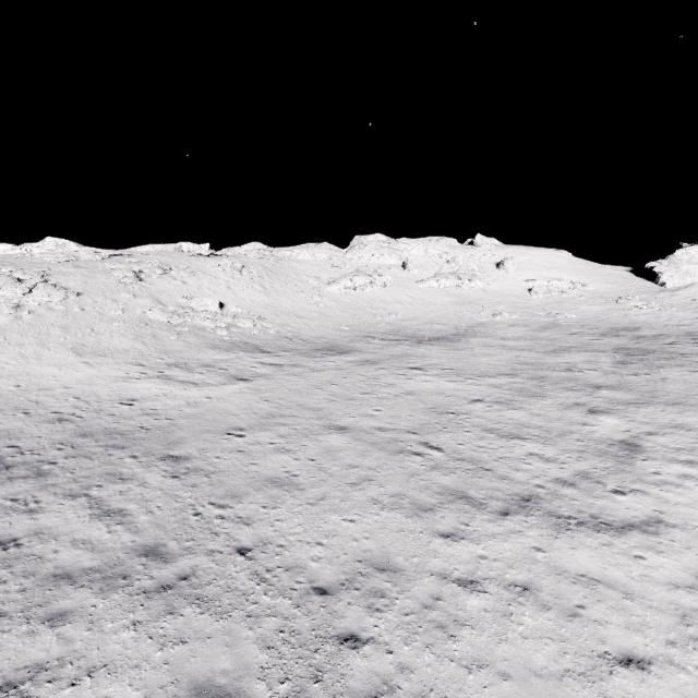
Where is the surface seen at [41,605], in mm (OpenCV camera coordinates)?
(-6271, 5246, 7129)

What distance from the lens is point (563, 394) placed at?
20.3 m

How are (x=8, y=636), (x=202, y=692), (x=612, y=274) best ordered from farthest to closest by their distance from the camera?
(x=612, y=274) > (x=8, y=636) > (x=202, y=692)

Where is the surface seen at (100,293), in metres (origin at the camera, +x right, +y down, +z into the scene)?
(-21.52, -4.78, 30.27)

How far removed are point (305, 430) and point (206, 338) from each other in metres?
16.5

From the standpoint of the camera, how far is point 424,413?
17328 mm

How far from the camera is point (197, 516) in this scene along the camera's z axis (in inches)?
387

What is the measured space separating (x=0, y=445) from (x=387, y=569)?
1461 cm

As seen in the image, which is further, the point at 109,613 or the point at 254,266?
the point at 254,266

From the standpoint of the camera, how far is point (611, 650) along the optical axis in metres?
7.32

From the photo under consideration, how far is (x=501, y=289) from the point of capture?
55.8m

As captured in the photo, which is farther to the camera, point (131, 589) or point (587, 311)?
point (587, 311)

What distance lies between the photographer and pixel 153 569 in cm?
810

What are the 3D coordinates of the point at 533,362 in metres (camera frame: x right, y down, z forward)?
(13.76, 1.02, 25.98)

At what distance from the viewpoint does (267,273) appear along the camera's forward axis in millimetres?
47750

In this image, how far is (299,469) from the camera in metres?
12.3

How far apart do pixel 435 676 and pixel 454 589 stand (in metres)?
2.06

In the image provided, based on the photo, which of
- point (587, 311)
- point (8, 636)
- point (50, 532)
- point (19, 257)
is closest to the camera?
point (8, 636)

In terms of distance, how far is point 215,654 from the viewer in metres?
6.52

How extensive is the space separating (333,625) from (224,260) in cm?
4623

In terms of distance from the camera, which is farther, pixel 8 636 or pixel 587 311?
pixel 587 311

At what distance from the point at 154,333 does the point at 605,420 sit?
1165 inches

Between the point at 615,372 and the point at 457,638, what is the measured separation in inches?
917
